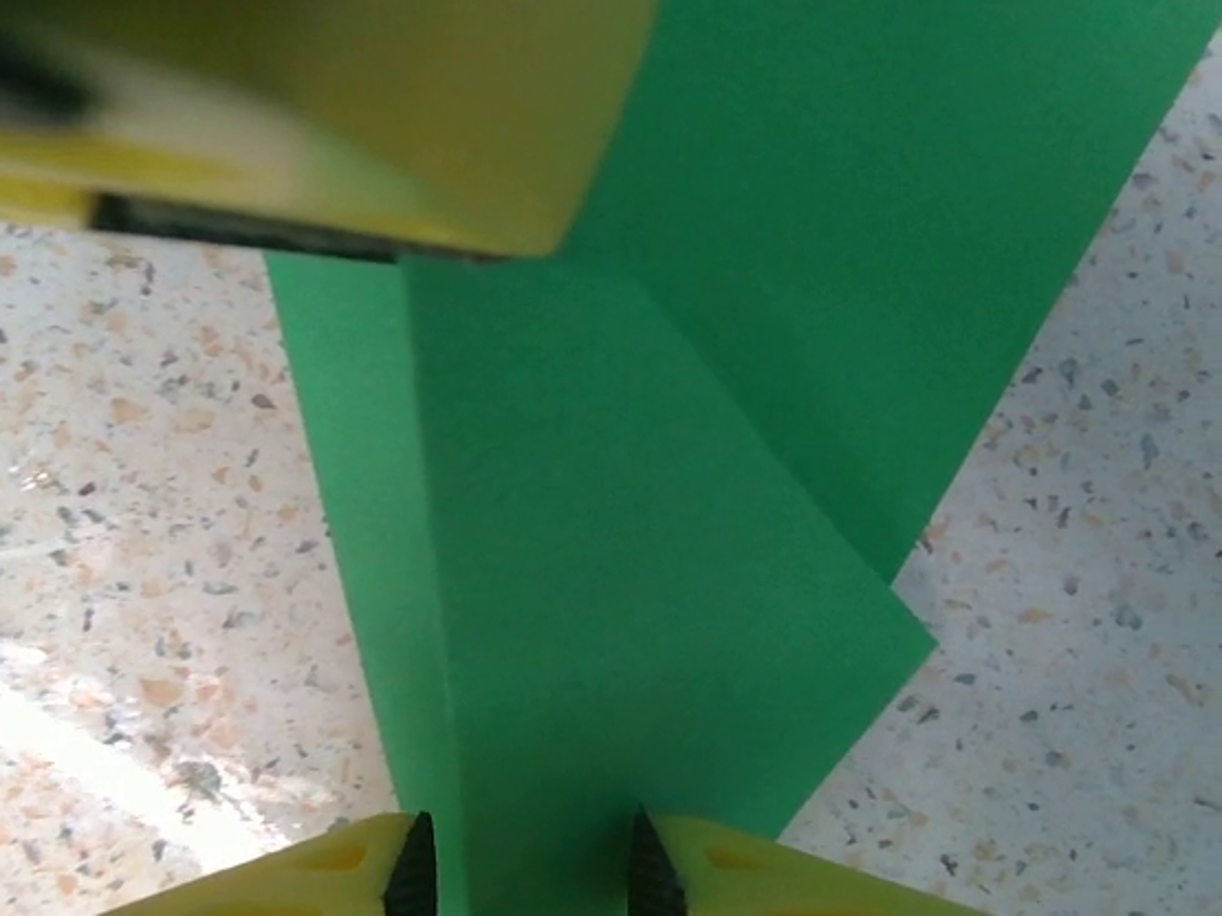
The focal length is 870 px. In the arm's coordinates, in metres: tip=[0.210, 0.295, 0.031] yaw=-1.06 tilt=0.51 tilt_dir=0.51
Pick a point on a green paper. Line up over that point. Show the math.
Green paper: pixel (613, 617)
Spot straight below the gripper: (532, 828)
Offset right in the image ≈ 0.010 m
Offset up in the image ≈ 0.026 m
Image right, in the arm's axes = (cos(yaw), sin(yaw)) = (cos(-1.06), sin(-1.06)) = (0.489, -0.872)
Image up, in the arm's axes = (-sin(yaw), cos(yaw)) = (0.872, 0.489)
Move = offset right × image right + offset up × image up = 0.010 × (0.489, -0.872) + 0.026 × (0.872, 0.489) = (0.028, 0.004) m
Target = tip + move = (0.210, 0.295) + (0.028, 0.004) = (0.238, 0.299) m
Length of the move = √(0.028² + 0.004²) = 0.028 m
Lined up already (within 0.02 m)? 0.028 ≥ 0.02, so no
